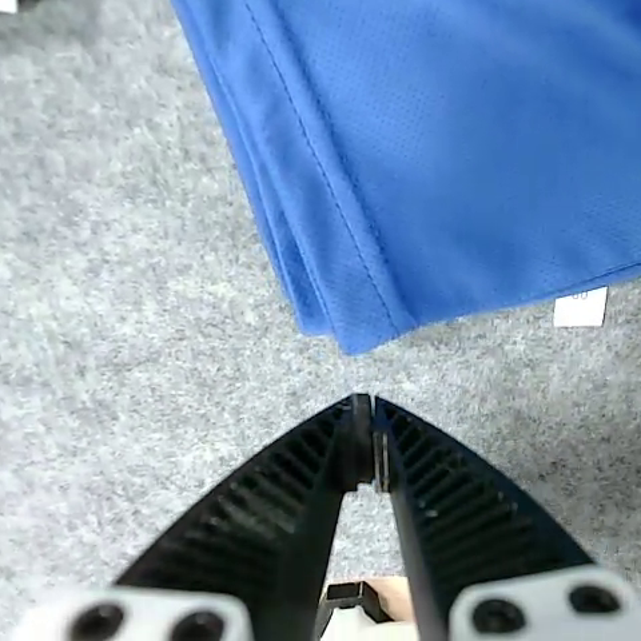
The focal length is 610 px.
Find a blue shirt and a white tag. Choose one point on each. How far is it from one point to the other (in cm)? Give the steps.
Blue shirt: at (518, 134), depth ≈ 15.4 cm
White tag: at (581, 307), depth ≈ 17.2 cm
Difference in the image plane ≈ 4.9 cm
Depth difference = 17.2 − 15.4 = 1.8 cm
Total distance = √(difference in the image plane² + depth difference²) = √(4.9² + 1.8²) = 5.2 cm
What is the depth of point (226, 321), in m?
0.177
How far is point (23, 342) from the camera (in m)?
0.181
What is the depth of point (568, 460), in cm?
19.1
